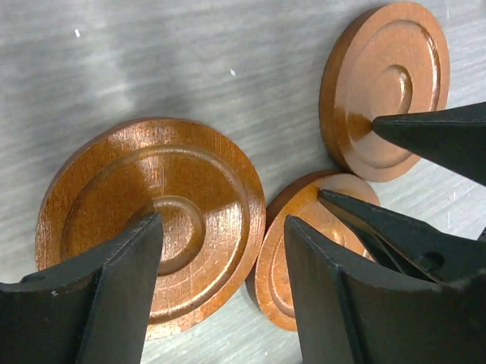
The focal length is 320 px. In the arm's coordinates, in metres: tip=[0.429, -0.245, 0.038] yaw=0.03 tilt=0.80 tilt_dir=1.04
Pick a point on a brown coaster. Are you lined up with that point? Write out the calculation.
Brown coaster: at (387, 67)
Where the gripper would land if lowered vertically: (212, 212)
Error right in the picture ≈ 0.114 m
Error up in the picture ≈ 0.077 m
Picture right, in the arm's axes = (cos(yaw), sin(yaw)) = (cos(0.03), sin(0.03)) = (1.000, 0.030)
Picture up, in the arm's axes = (-sin(yaw), cos(yaw)) = (-0.030, 1.000)
Move = error right × picture right + error up × picture up = 0.114 × (1.000, 0.030) + 0.077 × (-0.030, 1.000) = (0.112, 0.080) m
Goal = tip + move = (0.429, -0.245) + (0.112, 0.080) = (0.541, -0.165) m
Distance to move = √(0.112² + 0.080²) = 0.138 m
Lined up (within 0.02 m)? 0.138 ≥ 0.02, so no
